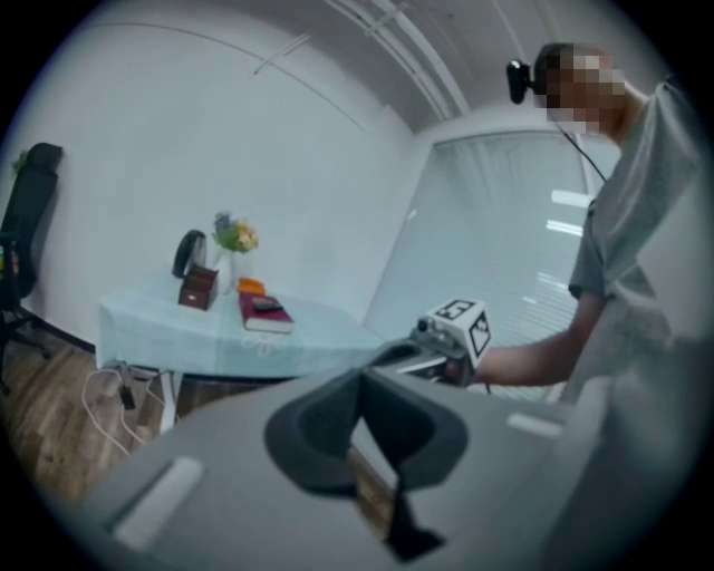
pixel 383,216 vs pixel 446,282 closest: pixel 446,282
pixel 471,352 vs pixel 202,272 closest: pixel 471,352
real distance pixel 446,282 to pixel 262,220 (cm): 109.2
pixel 262,220 depth estimate (cm): 86.1
est. distance pixel 267,163 to pixel 383,216 (cm): 91.6
camera range to pixel 319,327 (cm): 79.9
pixel 267,163 depth value (cm): 77.6
